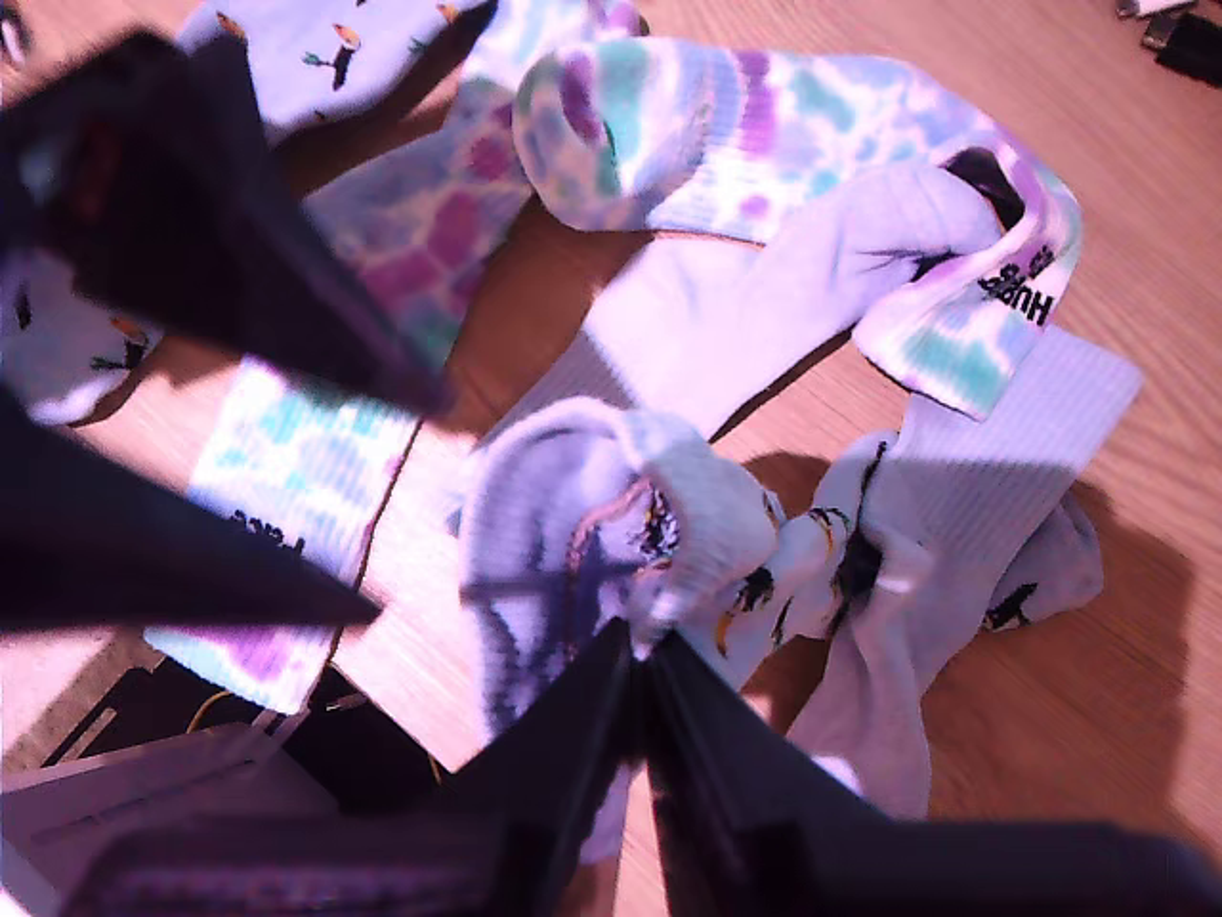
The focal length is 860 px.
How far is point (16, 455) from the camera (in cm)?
11.5
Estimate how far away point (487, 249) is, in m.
0.333
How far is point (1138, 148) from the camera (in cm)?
35.0
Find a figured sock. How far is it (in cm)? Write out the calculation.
Position in the image: (961, 491)
Endpoints: (842, 757), (1057, 328)
Apparent span = sqrt((1057 - 842)**2 + (757 - 328)**2) = 480 px
Real span ~ 18.1 cm
Distance = focal length * real span / apparent span = 860 * 18.1 / 480 = 32.4 cm
